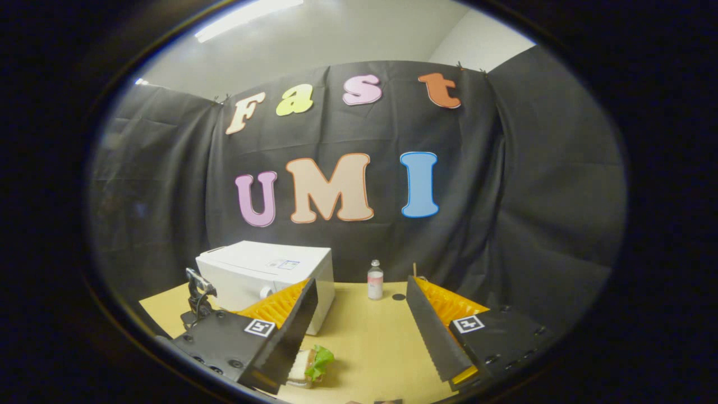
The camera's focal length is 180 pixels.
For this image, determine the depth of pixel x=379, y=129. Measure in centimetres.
69.6
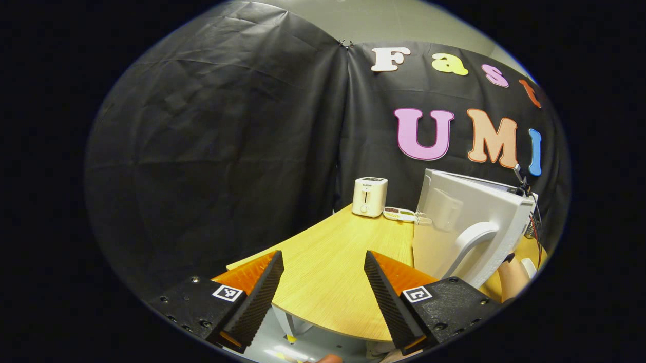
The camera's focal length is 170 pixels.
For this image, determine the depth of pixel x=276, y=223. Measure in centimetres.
56.8
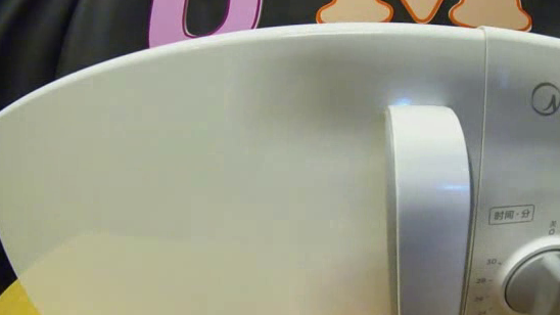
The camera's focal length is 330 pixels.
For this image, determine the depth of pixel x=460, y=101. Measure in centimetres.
9.1
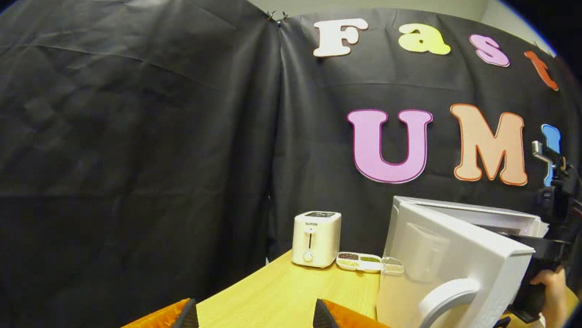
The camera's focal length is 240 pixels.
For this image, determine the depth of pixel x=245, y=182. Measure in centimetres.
76.5
